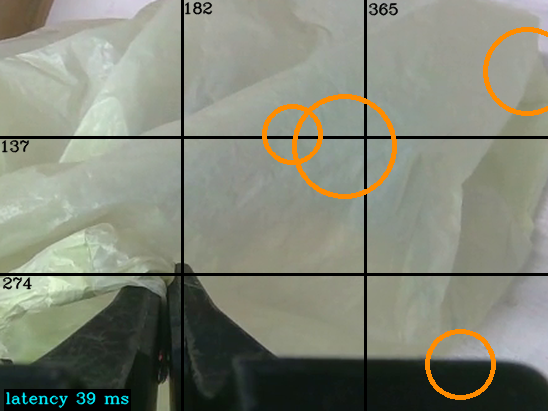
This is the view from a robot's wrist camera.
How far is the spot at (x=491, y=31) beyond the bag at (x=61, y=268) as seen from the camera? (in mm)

123 mm

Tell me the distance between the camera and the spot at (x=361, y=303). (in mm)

216 mm

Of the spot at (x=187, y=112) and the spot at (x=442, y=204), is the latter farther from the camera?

yes

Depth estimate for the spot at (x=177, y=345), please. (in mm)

87 mm

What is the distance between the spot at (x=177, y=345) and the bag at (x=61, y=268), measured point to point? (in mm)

52 mm

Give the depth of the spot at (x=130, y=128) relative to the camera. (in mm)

179 mm

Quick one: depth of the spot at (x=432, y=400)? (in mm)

34 mm

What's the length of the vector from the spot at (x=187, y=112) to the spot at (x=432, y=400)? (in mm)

168 mm

